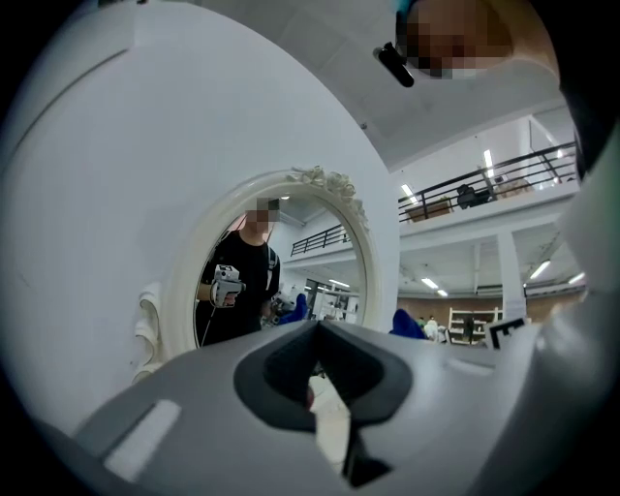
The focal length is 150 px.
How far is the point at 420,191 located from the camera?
102.39 inches

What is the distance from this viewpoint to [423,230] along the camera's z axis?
2165mm

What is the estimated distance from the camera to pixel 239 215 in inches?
10.42

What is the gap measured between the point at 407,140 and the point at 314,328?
476.0 cm

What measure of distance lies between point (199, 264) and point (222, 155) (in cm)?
22.7

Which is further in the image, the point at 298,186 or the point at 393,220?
the point at 393,220

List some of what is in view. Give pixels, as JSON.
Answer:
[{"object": "mirror", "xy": [319, 271]}]

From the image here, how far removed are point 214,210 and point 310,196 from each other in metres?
0.243

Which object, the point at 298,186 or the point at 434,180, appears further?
the point at 434,180

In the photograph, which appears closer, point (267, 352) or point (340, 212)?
point (267, 352)

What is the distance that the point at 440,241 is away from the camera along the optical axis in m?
1.975

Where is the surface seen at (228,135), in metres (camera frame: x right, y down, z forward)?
(-0.197, -0.261, 0.261)

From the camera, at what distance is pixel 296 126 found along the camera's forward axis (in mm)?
400

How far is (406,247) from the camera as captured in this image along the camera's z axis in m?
2.473

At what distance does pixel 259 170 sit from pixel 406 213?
355.1 centimetres

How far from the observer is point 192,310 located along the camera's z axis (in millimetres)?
200

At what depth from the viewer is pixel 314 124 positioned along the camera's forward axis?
46.2cm

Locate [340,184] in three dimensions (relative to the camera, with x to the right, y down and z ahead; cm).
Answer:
(7.7, -17.8, 39.1)
